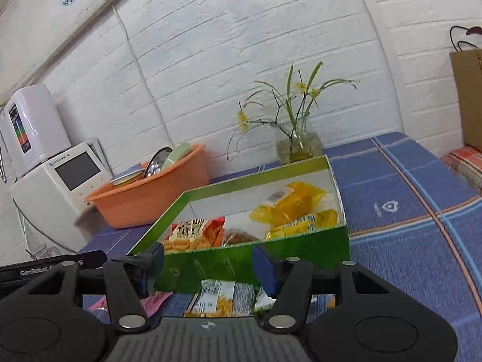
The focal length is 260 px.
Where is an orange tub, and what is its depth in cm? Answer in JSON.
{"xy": [136, 203], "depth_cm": 57.5}
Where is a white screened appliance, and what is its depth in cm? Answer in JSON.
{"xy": [29, 123], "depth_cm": 69.7}
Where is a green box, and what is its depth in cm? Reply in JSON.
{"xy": [231, 199], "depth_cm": 47.3}
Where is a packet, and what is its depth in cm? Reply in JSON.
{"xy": [294, 202], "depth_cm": 33.0}
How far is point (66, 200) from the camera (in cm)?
72.4
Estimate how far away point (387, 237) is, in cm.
25.1
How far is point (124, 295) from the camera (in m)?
0.07
